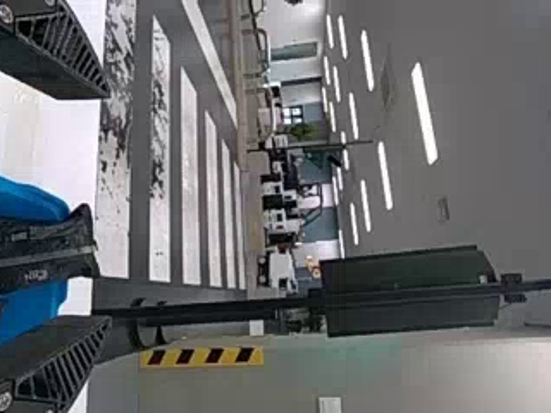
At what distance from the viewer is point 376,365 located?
7.179ft

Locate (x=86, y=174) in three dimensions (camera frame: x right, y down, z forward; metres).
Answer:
(-0.324, -0.055, 0.617)

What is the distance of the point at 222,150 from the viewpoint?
5574 millimetres

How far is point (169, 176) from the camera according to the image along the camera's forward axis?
3.18 metres

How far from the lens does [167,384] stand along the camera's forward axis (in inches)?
89.09

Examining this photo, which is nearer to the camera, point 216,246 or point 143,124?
point 143,124

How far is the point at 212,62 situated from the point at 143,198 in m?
3.44

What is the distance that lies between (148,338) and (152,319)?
145mm

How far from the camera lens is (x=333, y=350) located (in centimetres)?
222.8

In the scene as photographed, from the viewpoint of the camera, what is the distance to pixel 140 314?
1.64 metres

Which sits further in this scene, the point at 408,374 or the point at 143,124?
the point at 143,124

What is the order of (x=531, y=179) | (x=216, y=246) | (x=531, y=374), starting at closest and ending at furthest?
1. (x=531, y=374)
2. (x=531, y=179)
3. (x=216, y=246)

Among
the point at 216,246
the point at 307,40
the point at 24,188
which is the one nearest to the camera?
the point at 24,188

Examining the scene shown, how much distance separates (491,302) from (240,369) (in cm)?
140.9

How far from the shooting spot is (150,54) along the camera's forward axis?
296.3 centimetres

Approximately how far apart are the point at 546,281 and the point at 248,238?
19.987 ft

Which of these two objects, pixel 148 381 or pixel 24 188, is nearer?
pixel 24 188

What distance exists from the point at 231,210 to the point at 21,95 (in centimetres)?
546.1

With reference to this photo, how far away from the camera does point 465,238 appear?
12.820 feet

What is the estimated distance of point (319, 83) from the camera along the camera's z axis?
41.231ft

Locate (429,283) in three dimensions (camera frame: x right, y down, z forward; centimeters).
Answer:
(64.1, 32.1, 161.2)

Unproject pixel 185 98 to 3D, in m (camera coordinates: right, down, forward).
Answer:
(-0.952, -1.130, 3.851)

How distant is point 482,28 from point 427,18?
54.82 inches
